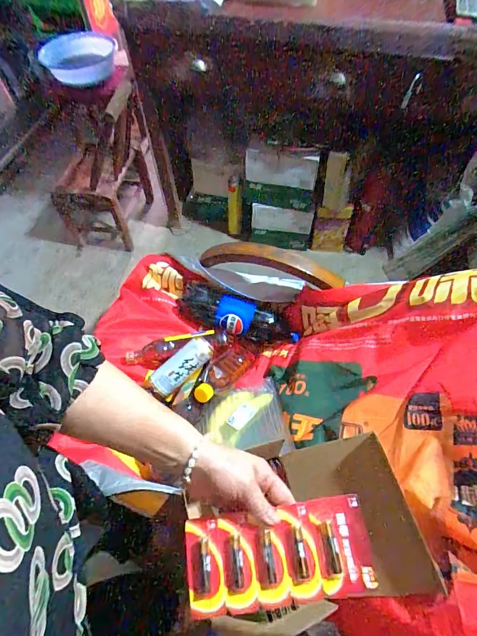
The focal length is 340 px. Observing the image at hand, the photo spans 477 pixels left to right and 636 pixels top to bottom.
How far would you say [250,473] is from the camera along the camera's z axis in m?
0.330

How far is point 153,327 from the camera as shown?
0.908 metres

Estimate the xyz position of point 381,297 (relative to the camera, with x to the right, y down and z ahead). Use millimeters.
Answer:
(296, -43, 711)

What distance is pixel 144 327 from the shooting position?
2.991 feet

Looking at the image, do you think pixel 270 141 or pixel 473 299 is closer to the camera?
pixel 473 299

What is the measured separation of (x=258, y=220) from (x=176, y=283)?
2.463 feet

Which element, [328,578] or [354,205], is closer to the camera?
[328,578]

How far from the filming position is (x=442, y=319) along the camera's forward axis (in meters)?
0.586

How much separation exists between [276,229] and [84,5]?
3.418 feet

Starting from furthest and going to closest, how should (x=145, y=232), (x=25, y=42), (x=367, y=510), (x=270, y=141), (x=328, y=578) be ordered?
1. (x=145, y=232)
2. (x=25, y=42)
3. (x=270, y=141)
4. (x=367, y=510)
5. (x=328, y=578)

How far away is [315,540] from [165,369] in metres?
0.513

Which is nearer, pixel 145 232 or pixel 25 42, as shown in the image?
pixel 25 42

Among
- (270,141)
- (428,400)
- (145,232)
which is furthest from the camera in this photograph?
(145,232)

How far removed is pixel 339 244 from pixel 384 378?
39.78 inches

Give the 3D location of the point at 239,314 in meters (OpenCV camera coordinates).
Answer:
(0.003, -0.008, 0.886)

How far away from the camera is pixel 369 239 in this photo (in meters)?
1.428

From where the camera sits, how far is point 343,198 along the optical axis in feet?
4.133

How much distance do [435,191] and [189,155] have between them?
87.8 cm

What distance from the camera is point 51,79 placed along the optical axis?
51.31 inches

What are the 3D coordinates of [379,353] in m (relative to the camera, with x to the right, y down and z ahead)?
(0.270, 0.067, 0.656)

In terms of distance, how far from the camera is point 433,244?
4.093 ft

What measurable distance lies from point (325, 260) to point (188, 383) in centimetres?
108.5

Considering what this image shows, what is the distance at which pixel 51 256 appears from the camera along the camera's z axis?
1.515m
